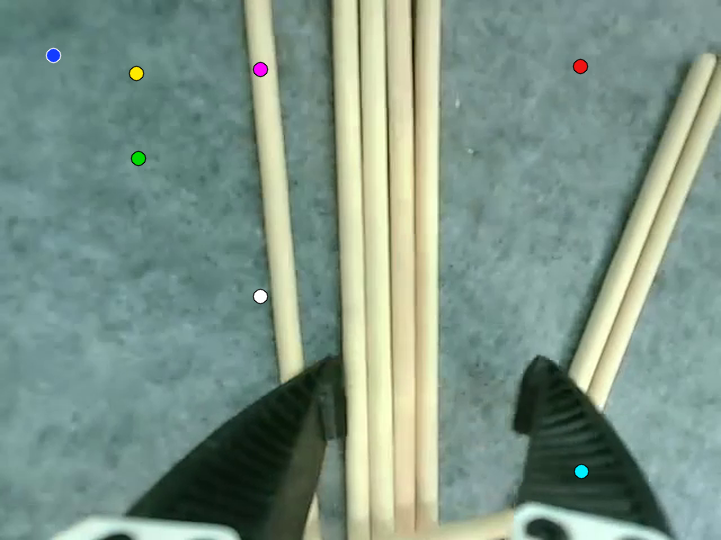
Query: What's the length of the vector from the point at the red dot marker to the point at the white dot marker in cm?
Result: 9.7 cm
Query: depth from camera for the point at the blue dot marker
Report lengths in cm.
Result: 10.4 cm
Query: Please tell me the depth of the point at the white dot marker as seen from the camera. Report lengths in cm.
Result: 12.0 cm
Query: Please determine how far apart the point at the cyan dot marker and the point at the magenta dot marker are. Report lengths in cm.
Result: 10.1 cm
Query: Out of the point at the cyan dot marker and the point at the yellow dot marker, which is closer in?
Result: the point at the cyan dot marker
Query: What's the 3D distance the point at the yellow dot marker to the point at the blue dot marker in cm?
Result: 1.6 cm
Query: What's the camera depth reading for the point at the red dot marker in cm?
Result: 12.6 cm
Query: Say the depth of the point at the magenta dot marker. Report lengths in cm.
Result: 10.9 cm
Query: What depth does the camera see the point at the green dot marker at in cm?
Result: 11.1 cm
